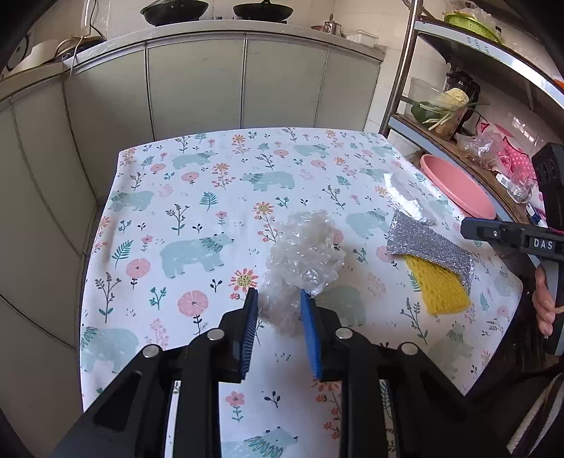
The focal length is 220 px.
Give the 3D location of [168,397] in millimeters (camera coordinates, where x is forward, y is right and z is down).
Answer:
(53, -39, 55)

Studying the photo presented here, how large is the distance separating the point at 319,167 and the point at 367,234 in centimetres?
12.7

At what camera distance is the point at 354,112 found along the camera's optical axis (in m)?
1.043

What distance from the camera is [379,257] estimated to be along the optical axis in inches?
7.63

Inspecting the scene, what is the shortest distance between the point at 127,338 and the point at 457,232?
0.396 m

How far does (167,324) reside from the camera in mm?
129

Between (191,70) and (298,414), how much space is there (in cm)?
97.8

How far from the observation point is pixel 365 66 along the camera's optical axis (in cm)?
82.4

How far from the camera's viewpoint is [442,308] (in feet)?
0.477

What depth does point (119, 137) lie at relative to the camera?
0.647 m

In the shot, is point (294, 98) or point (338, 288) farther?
point (294, 98)

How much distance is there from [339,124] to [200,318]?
124.3 cm

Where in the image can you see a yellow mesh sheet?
(437, 289)

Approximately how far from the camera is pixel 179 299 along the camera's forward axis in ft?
0.469

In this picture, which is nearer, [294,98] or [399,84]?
[399,84]

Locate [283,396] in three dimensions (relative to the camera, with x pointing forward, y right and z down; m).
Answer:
(0.107, 0.002, 0.095)

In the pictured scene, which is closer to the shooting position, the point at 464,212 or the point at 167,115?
the point at 464,212

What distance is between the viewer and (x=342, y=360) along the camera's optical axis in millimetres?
69
